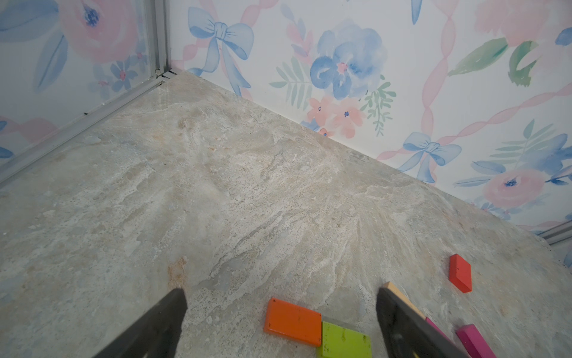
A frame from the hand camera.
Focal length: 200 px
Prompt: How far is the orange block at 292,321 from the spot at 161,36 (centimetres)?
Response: 55.3 centimetres

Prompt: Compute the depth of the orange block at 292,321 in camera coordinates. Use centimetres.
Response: 21.1 centimetres

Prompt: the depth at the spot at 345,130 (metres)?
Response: 0.516 metres

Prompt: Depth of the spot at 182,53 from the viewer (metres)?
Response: 0.468 metres

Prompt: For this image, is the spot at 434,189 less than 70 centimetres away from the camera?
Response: Yes

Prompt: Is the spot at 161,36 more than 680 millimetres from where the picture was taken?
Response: No

